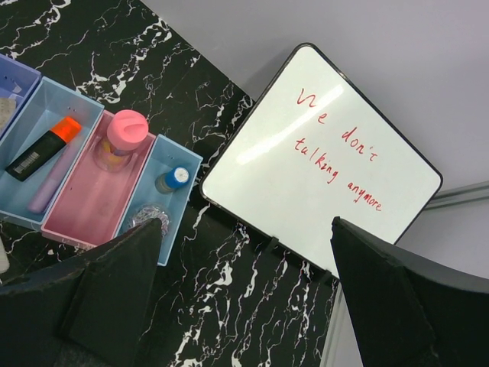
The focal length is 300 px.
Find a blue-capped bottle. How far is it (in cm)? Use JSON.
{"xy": [170, 181], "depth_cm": 44.2}
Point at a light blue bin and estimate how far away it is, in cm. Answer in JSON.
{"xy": [53, 102], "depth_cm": 40.0}
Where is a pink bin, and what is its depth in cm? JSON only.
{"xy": [84, 218], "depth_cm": 41.0}
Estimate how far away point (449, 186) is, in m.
0.634
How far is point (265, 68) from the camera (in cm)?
57.1
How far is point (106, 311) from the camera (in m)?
0.092
